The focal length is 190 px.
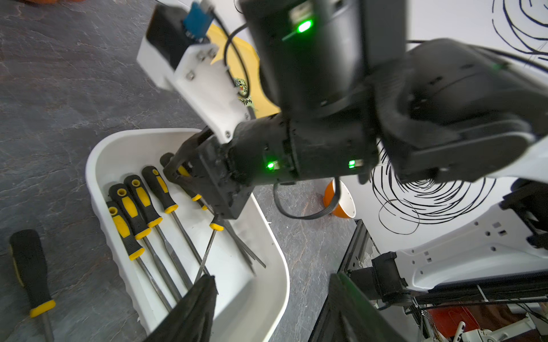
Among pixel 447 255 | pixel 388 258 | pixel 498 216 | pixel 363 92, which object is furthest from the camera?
pixel 388 258

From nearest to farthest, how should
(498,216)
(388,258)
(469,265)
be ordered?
(498,216)
(469,265)
(388,258)

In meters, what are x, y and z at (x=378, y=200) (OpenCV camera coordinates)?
(0.389, 0.093, 0.699)

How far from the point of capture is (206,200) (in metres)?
0.160

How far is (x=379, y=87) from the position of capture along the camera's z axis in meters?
0.100

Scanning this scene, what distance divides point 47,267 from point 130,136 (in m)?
0.120

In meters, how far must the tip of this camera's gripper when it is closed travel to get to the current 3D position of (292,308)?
0.286

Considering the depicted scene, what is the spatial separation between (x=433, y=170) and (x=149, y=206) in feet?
0.863

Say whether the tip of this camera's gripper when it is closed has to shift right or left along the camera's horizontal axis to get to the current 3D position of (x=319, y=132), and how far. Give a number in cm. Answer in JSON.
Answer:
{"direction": "right", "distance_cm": 3.1}

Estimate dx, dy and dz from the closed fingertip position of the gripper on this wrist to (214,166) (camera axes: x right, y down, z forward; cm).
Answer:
(-4.4, -5.5, 5.2)

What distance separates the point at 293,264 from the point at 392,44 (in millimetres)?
362

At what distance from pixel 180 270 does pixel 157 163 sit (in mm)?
132

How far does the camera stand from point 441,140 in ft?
0.316

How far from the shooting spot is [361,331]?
64 mm

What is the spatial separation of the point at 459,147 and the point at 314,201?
45.7 cm

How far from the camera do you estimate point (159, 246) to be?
222mm

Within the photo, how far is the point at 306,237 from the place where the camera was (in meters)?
0.441

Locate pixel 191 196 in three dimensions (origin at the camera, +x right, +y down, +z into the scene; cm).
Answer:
(-11.4, 3.2, 27.3)

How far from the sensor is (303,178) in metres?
0.147

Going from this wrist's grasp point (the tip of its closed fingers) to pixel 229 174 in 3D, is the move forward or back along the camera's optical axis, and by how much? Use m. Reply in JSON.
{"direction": "forward", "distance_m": 0.066}

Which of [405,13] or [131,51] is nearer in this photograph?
[405,13]

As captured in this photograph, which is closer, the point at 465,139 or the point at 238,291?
the point at 465,139

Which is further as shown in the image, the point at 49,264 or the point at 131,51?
the point at 131,51

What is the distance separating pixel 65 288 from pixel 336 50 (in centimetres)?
26.2

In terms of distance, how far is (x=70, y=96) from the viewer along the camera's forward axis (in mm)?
228

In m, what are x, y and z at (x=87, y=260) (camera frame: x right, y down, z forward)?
(-0.173, 0.077, 0.179)

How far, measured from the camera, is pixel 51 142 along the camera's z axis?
0.197m
